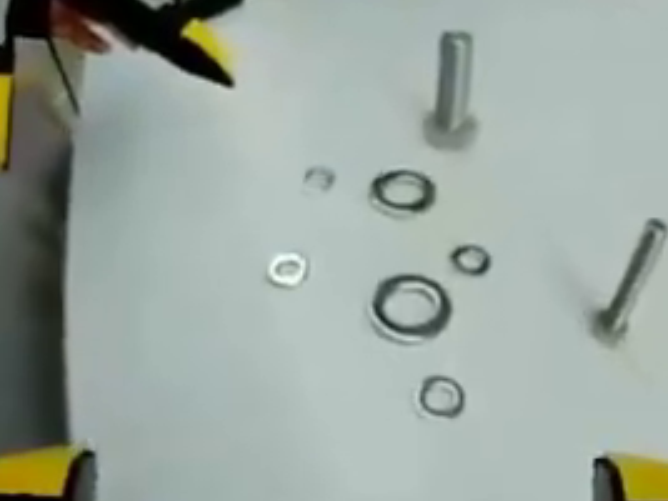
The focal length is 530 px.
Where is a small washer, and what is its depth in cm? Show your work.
Pixel: (406, 191)
Endpoints: (371, 194), (434, 194)
Span in pixels = 434 - 371 = 63 px
True span ≈ 3.4 cm
Depth = focal length * true span / span in pixels = 530 * 3.4 / 63 = 28.6 cm
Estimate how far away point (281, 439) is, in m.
0.183
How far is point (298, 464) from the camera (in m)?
0.176
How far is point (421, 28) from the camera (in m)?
0.454
